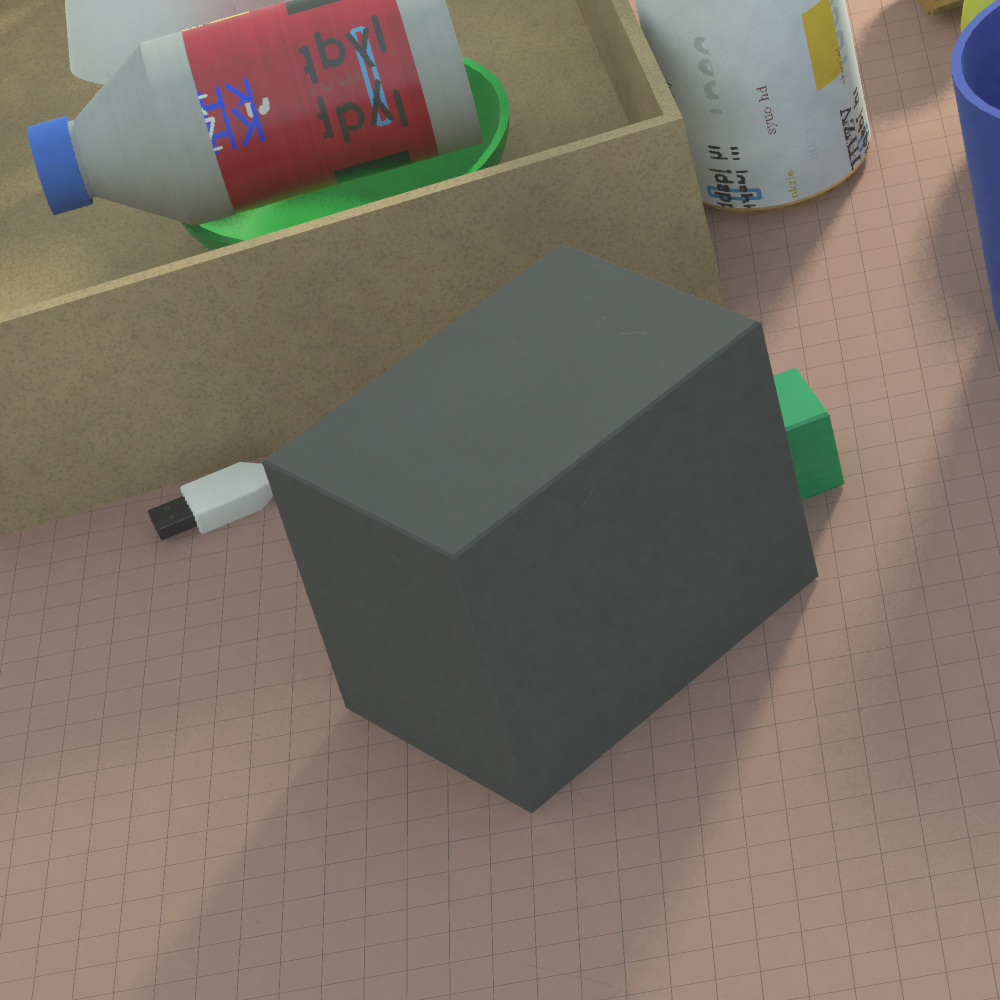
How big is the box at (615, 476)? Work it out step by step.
Physical span ~ 15.2 cm
Opposite edges: (337, 680), (770, 364)
Span in pixels = sqrt((770 - 337)**2 + (680 - 364)**2) = 536 px
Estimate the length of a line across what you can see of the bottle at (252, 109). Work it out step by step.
Physical span ~ 14.2 cm
Opposite edges: (37, 171), (459, 50)
Span in pixels = sqrt((459 - 37)**2 + (171 - 50)**2) = 439 px
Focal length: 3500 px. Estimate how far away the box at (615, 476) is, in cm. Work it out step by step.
Depth = focal length * physical span / span in pixels = 3500 * 15.2 / 536 = 99.3 cm
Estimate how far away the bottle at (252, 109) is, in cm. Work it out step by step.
Depth = focal length * physical span / span in pixels = 3500 * 14.2 / 439 = 113.2 cm
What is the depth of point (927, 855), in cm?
89.5
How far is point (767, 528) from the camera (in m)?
0.97
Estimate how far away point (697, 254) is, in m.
1.09
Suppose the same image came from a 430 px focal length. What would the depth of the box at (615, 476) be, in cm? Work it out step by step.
Depth = focal length * physical span / span in pixels = 430 * 15.2 / 536 = 12.2 cm
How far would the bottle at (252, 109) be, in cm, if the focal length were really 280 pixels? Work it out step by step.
Depth = focal length * physical span / span in pixels = 280 * 14.2 / 439 = 9.1 cm
